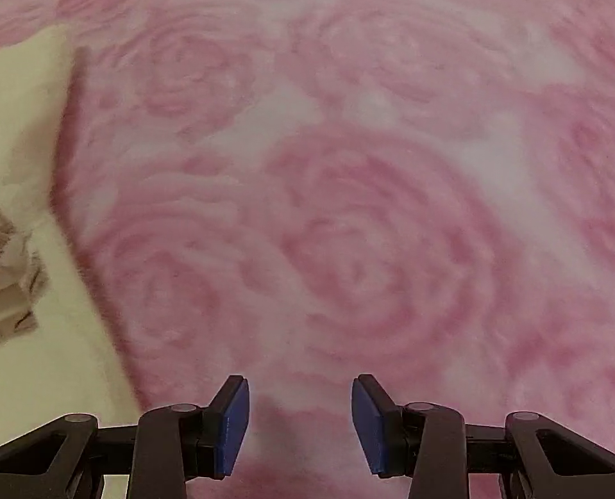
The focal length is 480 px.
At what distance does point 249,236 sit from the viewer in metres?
0.203

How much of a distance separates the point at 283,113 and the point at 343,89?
0.107ft

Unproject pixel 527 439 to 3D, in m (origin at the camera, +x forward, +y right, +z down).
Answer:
(0.079, 0.042, 0.035)

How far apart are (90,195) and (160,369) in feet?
0.336

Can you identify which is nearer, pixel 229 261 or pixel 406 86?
pixel 229 261

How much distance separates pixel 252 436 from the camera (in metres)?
0.165

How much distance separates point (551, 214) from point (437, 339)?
0.078 meters

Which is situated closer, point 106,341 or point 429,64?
point 106,341

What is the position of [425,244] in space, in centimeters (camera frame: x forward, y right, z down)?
(19.1, 4.8, -0.2)

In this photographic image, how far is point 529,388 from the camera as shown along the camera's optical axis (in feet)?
0.527

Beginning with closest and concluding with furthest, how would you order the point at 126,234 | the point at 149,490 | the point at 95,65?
1. the point at 149,490
2. the point at 126,234
3. the point at 95,65

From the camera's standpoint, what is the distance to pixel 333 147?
8.58 inches

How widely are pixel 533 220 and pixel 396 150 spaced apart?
0.224 feet

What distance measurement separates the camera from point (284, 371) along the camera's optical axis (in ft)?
0.574

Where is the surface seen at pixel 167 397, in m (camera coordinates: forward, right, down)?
(0.175, -0.055, 0.057)

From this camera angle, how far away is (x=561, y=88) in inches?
8.72

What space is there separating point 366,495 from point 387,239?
0.100 metres

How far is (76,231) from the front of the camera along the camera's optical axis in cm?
21.7

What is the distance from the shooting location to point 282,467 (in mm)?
158

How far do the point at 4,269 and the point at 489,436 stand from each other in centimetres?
20.8

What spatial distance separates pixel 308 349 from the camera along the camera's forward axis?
0.583 feet

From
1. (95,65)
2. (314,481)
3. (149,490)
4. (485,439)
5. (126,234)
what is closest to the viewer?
(149,490)

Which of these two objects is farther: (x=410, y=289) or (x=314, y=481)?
(x=410, y=289)
